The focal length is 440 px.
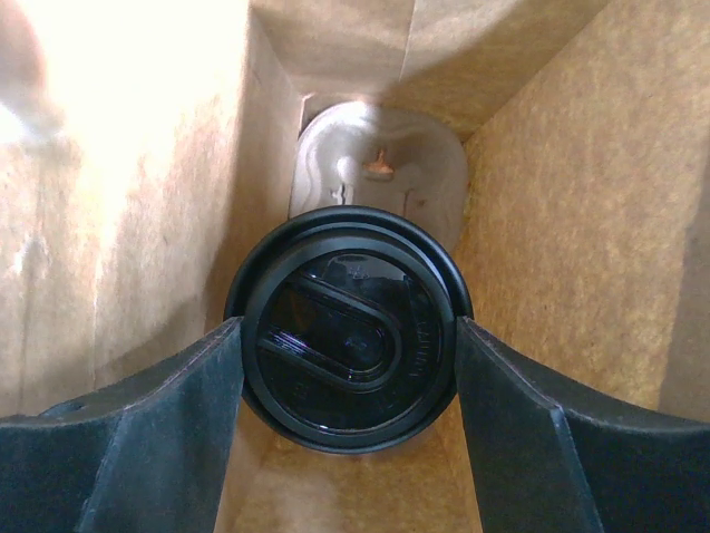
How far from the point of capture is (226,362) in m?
0.12

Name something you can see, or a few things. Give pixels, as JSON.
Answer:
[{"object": "paper bag", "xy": [555, 200]}]

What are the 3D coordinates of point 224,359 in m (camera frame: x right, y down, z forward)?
(-0.034, 0.024, 0.113)

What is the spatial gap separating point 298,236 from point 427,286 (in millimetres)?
45

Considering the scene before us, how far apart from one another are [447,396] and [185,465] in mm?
86

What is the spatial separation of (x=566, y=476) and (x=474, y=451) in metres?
0.05

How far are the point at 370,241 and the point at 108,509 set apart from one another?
97 mm

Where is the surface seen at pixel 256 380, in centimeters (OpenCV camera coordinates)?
(-3.1, 3.7, 13.9)

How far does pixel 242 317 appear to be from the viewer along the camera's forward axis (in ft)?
0.46

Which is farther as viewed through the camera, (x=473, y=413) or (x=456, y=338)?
(x=456, y=338)

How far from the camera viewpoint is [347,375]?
0.14 metres

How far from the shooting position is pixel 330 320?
0.470 feet

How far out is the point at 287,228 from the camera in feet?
0.48

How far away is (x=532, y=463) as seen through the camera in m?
0.08

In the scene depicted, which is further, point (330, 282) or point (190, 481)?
point (330, 282)

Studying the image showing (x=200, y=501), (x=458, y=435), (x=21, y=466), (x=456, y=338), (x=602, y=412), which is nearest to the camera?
(x=21, y=466)

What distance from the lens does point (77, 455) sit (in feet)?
0.18

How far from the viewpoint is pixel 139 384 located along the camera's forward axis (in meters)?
0.09
